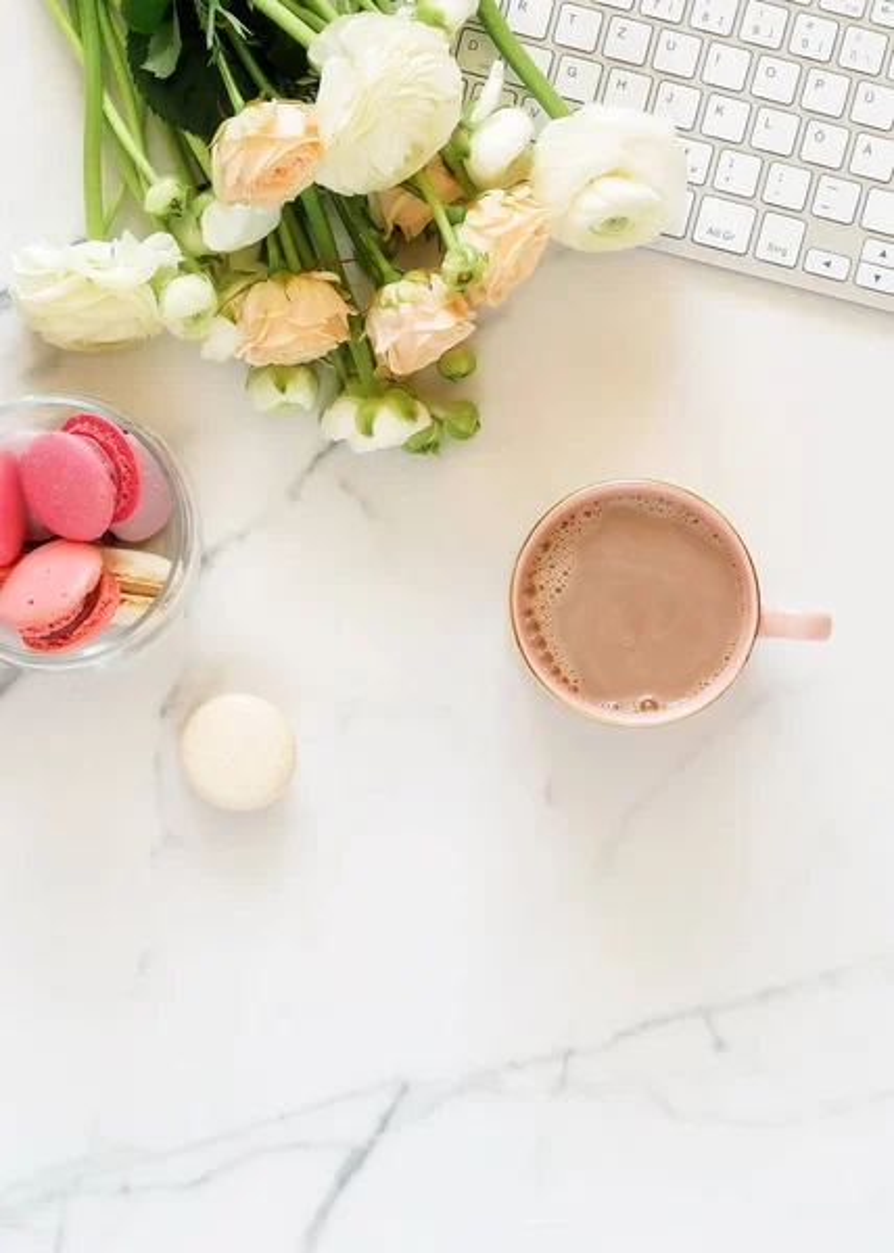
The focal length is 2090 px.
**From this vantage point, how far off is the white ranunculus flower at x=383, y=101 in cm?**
65.1

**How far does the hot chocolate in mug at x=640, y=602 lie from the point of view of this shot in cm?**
75.2

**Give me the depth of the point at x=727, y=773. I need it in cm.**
77.6

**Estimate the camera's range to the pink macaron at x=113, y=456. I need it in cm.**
72.4

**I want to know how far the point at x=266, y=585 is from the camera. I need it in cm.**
77.2

